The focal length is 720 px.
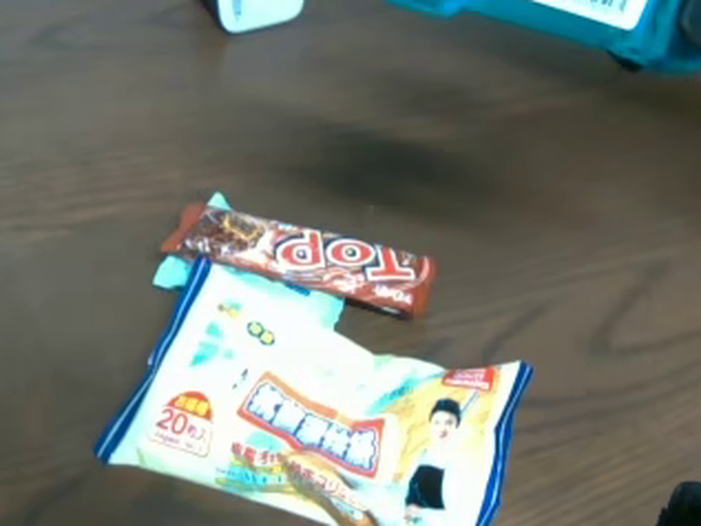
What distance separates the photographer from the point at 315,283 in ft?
1.535

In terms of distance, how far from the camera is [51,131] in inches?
22.63

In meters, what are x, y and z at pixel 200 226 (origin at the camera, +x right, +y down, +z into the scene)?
(-0.107, -0.025, 0.501)

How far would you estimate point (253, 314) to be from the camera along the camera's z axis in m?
0.435

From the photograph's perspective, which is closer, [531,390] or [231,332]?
[231,332]

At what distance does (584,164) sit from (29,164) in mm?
453

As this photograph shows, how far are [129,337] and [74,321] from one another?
0.039 meters

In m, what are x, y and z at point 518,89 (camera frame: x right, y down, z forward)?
(0.153, -0.160, 0.672)

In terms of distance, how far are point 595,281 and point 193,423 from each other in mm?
309

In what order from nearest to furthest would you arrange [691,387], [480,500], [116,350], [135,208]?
[480,500]
[116,350]
[691,387]
[135,208]

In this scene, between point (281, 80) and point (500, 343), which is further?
point (281, 80)

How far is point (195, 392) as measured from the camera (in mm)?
407

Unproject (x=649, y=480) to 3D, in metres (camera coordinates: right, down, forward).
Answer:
(0.179, 0.132, 0.442)

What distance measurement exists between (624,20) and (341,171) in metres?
0.338

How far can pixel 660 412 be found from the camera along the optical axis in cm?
47.4

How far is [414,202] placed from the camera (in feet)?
1.863

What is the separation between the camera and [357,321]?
49.0 cm

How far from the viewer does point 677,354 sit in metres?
0.505

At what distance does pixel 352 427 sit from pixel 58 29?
1.614ft

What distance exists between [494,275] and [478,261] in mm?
15

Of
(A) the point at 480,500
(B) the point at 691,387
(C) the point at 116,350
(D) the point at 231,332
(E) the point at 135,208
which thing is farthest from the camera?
(E) the point at 135,208

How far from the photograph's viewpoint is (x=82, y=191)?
1.765 feet
